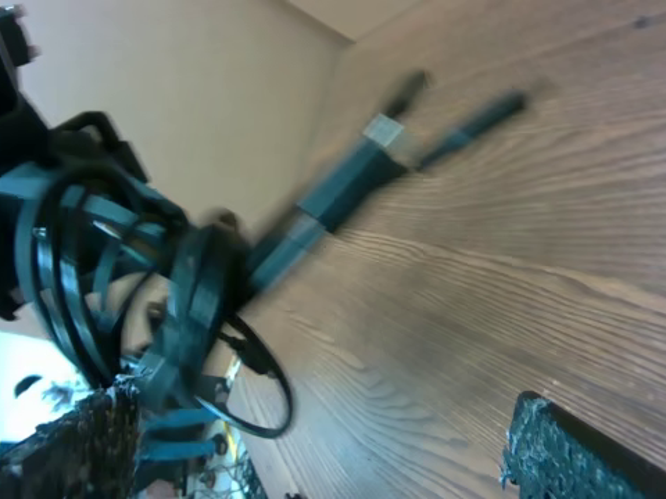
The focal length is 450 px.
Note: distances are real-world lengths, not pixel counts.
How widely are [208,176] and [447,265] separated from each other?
596 mm

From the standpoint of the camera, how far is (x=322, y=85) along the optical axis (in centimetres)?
97.9

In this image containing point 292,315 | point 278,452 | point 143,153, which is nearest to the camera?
point 278,452

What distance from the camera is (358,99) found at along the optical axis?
0.819 meters

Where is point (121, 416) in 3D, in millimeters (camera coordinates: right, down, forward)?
(-39, 31, 83)

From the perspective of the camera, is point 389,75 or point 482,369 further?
point 389,75

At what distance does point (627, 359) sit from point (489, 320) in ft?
0.406

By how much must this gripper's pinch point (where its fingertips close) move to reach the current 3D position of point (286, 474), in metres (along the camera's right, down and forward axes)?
(-0.066, 0.291, 0.553)

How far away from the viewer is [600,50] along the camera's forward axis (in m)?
0.386

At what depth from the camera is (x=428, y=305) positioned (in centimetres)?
48.5

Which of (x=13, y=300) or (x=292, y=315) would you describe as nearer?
(x=13, y=300)

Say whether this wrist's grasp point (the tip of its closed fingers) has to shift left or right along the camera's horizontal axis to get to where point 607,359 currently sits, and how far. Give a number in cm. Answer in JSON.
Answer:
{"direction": "right", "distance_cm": 18.8}

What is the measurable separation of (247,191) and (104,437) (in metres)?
0.894

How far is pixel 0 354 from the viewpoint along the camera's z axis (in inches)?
109.39

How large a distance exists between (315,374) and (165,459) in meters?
3.181

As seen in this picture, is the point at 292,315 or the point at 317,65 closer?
the point at 292,315

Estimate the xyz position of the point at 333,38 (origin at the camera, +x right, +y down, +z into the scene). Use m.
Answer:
(0.002, -0.456, 0.964)

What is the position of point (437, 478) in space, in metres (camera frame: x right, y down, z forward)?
(0.095, 0.207, 0.406)

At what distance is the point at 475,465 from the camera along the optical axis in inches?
14.75

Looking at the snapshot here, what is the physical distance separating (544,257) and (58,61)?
2.791 ft

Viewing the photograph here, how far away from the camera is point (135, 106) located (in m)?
0.844

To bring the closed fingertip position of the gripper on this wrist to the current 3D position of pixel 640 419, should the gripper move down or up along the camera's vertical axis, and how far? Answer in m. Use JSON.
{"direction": "down", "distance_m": 0.071}

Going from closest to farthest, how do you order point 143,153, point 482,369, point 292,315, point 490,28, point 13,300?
point 13,300, point 482,369, point 490,28, point 292,315, point 143,153

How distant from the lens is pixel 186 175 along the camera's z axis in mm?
893

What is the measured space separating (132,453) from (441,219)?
1.502 feet

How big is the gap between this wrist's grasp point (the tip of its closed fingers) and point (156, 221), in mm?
118

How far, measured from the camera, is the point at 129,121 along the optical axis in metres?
0.842
